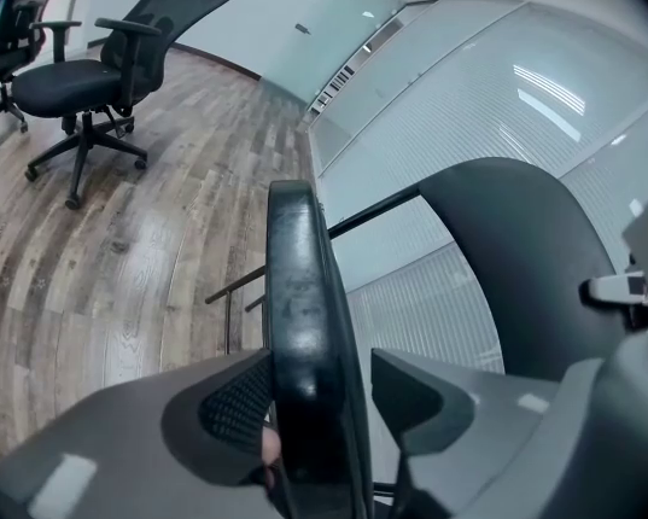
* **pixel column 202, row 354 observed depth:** 21.4 in
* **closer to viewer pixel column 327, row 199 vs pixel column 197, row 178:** Pixel column 197, row 178
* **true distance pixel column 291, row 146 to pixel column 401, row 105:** 42.0 in
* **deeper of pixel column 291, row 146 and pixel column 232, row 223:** Pixel column 291, row 146
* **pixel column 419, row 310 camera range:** 25.5 in
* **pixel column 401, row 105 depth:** 36.1 in
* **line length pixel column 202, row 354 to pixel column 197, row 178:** 34.5 in
